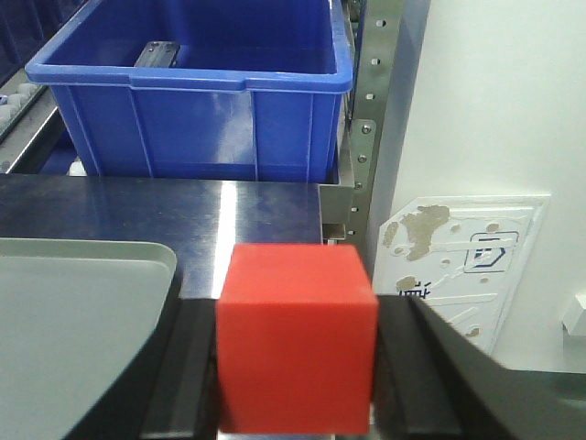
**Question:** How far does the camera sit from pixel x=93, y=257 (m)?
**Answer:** It's 0.426m away.

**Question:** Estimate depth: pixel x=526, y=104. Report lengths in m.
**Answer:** Roughly 0.727m from the viewpoint.

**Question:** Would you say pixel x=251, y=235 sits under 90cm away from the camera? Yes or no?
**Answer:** yes

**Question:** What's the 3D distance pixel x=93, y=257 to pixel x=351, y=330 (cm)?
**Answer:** Estimated: 39.3cm.

